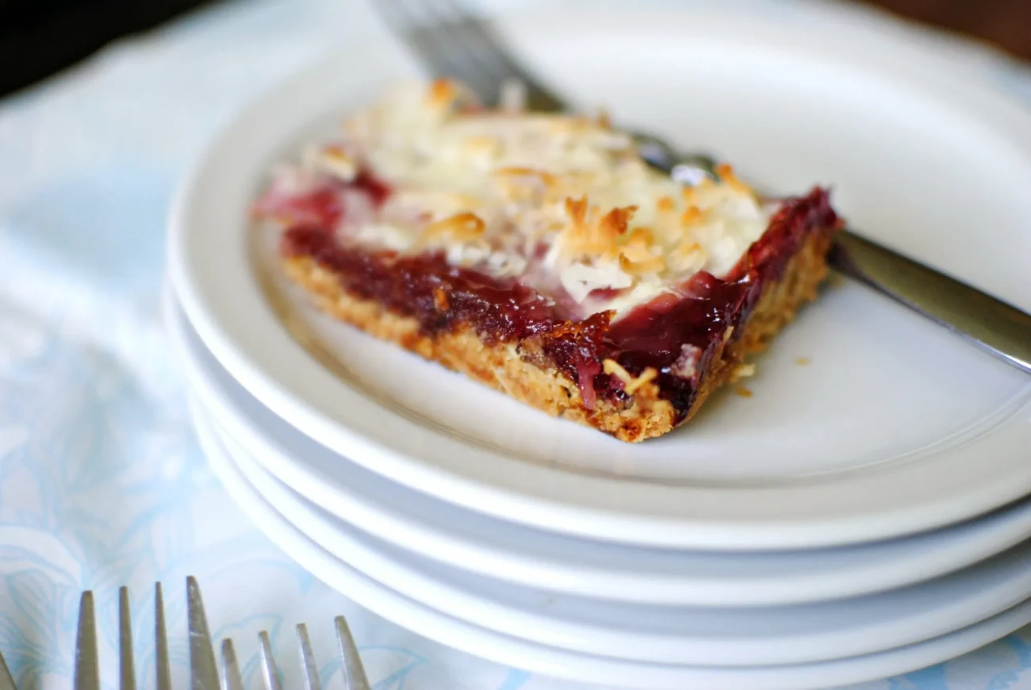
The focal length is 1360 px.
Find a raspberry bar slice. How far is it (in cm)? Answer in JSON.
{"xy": [542, 254], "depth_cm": 19.5}
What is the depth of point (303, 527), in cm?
16.7
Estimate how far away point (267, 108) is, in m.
0.242
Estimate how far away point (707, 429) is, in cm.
17.9
